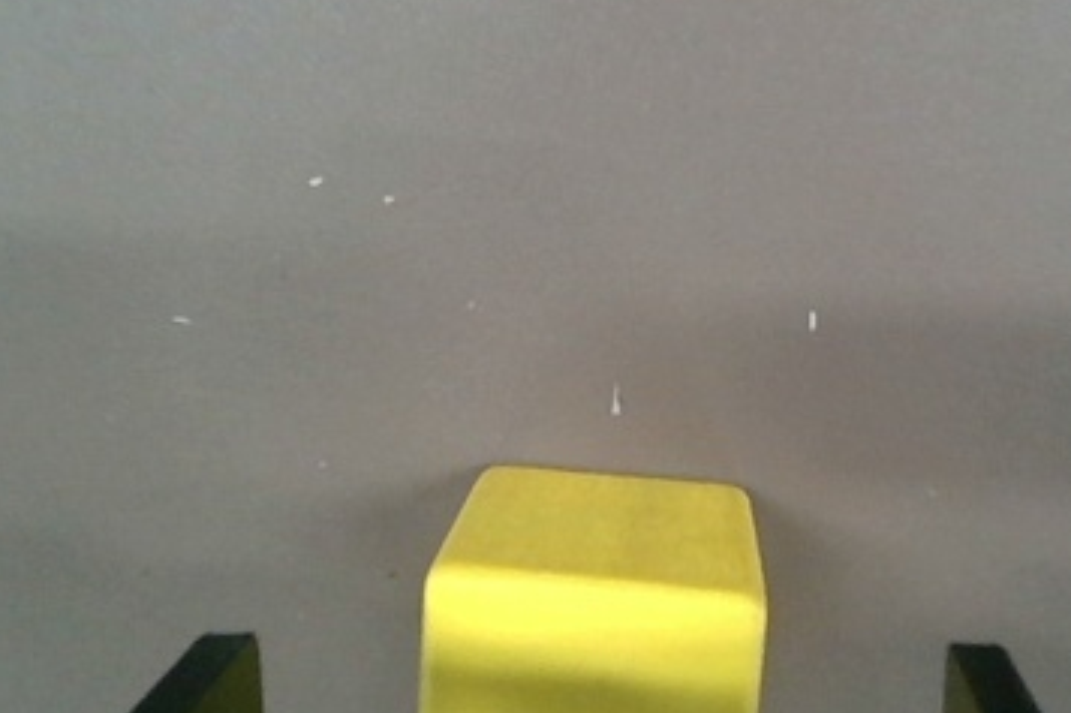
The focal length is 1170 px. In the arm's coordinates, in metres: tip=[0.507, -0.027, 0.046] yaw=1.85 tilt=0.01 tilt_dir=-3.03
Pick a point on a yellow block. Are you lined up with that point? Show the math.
Yellow block: pixel (597, 684)
Where the gripper would land: (613, 672)
Gap right in the image ≈ -0.002 m
Gap up in the image ≈ -0.001 m
Image right, in the arm's axes = (cos(yaw), sin(yaw)) = (cos(1.85), sin(1.85)) = (-0.276, 0.961)
Image up, in the arm's axes = (-sin(yaw), cos(yaw)) = (-0.961, -0.276)
Move = gap right · image right + gap up · image up = -0.002 · (-0.276, 0.961) + (-0.001) · (-0.961, -0.276) = (0.002, -0.002) m
Target = tip + move = (0.507, -0.027) + (0.002, -0.002) = (0.509, -0.029) m
Distance to move = √(0.002² + (-0.002)²) = 0.003 m
Lined up (within 0.02 m)? 0.003 < 0.02, so yes
